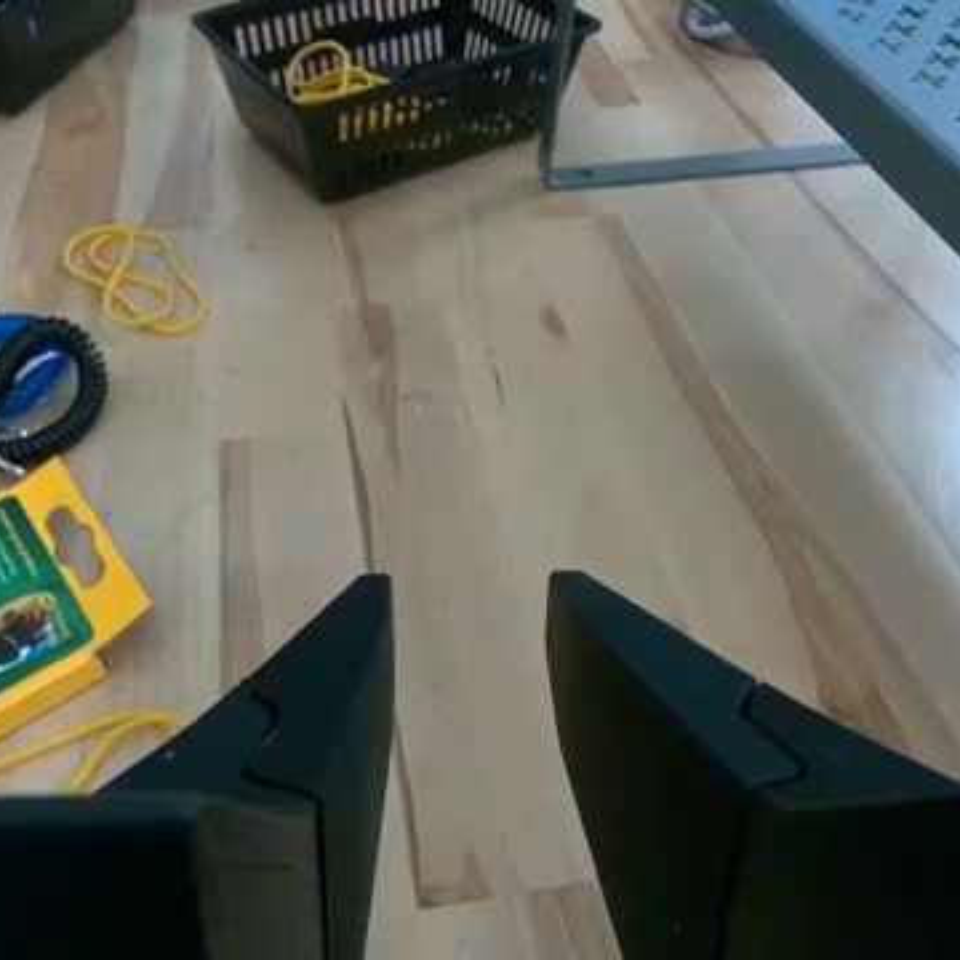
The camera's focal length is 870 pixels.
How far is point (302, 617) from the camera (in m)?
0.247
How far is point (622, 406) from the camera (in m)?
0.302
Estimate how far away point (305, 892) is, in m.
0.051
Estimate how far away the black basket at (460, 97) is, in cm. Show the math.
True span ≈ 14.3 cm
Edge pixels: (233, 100), (545, 100)
Apparent span = 545 − 233 = 312 px
Distance = focal length × true span / apparent span = 870 × 14.3 / 312 = 39.9 cm
